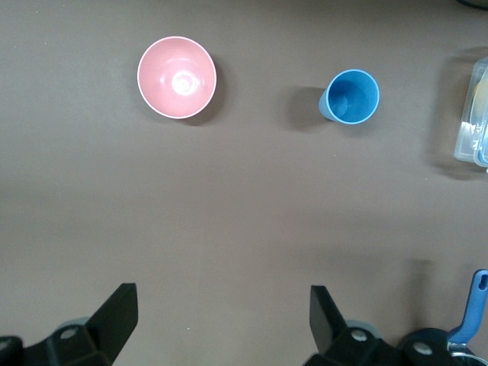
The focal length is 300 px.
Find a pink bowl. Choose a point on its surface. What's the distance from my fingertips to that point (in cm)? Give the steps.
Where the fingertips would meet: pixel (226, 291), depth ≈ 16.4 cm
Pink bowl: pixel (177, 75), depth ≈ 54.1 cm
Ahead = object depth - fingertip depth = 54.1 - 16.4 = 37.7 cm
Right of the fingertips ≈ -11.6 cm
Down from the fingertips ≈ -25.9 cm
Total distance = √(ahead² + right² + down²) = √(37.7² + (-11.6)² + (-25.9)²) = 47.2 cm
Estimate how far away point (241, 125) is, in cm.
56.5
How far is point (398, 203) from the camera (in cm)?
58.6
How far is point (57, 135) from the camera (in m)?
0.570
